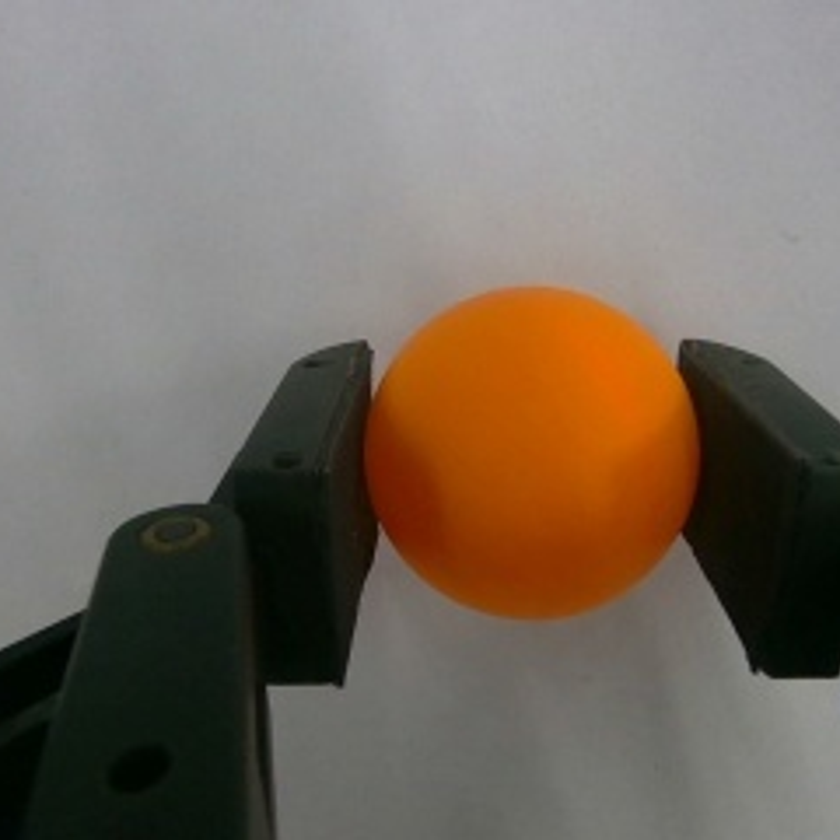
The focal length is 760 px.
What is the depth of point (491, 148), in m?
0.116
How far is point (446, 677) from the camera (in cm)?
12.0
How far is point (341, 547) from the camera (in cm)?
8.1
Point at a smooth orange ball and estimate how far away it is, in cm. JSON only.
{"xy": [530, 435], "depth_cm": 8.7}
